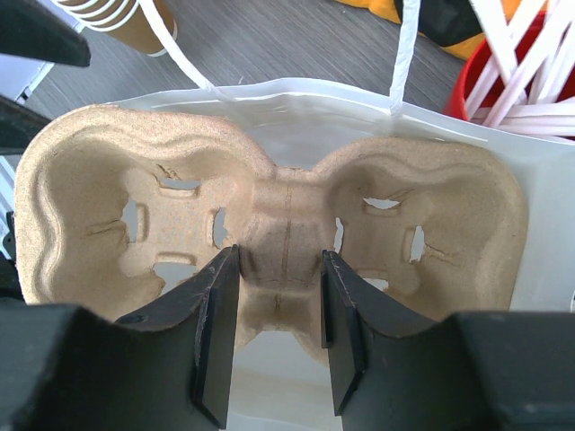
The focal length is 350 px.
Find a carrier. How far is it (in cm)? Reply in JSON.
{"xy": [287, 206], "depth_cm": 14.4}
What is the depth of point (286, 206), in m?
0.14
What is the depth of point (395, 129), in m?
0.15
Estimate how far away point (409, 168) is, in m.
0.15
